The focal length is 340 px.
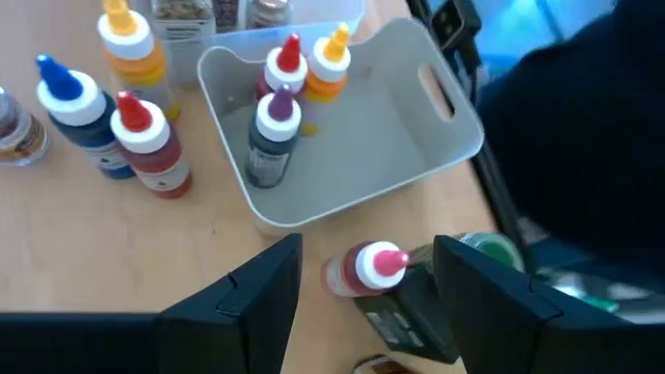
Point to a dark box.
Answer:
(410, 313)

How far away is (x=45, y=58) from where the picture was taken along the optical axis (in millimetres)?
158

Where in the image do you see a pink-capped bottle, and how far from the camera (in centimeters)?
(374, 269), 19.7 centimeters

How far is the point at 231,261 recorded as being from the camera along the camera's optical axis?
26.7 cm

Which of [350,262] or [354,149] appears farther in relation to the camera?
[354,149]

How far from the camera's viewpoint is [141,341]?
36 millimetres

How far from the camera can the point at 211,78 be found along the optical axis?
0.244 m

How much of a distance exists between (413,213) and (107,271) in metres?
0.258

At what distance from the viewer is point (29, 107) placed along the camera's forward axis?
26.1cm

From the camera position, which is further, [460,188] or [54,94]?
[460,188]

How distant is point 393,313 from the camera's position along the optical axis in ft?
0.749

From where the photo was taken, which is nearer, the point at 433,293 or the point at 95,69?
the point at 433,293

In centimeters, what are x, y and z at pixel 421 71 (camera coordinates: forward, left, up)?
(31.0, -7.9, 11.0)

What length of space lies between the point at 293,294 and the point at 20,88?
312 mm

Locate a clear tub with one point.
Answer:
(416, 125)

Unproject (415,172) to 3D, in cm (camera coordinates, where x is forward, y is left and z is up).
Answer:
(33.6, -7.9, 1.7)

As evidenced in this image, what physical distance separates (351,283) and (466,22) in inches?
11.86

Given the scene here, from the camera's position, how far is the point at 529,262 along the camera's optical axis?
0.342 metres

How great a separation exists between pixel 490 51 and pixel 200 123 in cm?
172.0

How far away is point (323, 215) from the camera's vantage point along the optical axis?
21.5cm
